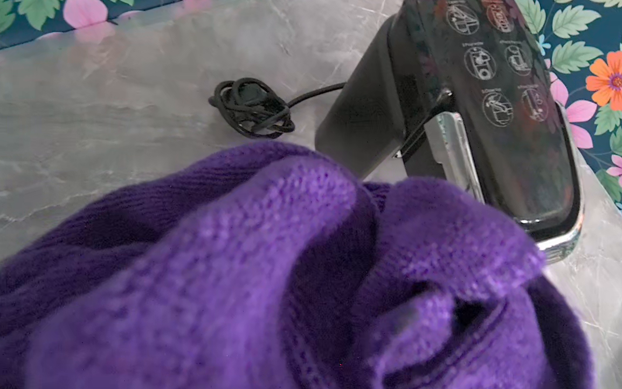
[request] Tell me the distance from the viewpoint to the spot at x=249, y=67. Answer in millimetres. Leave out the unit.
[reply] 461
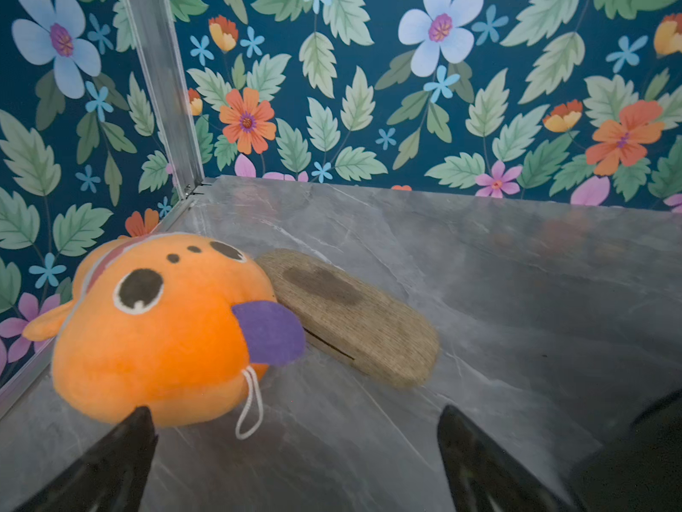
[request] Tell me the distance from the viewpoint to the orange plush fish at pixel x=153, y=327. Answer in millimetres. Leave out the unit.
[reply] 116
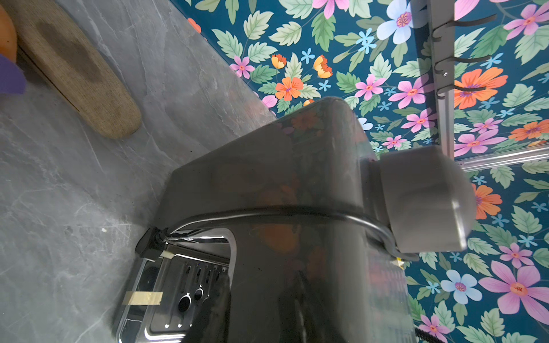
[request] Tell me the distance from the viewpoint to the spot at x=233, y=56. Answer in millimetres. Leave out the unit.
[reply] 476
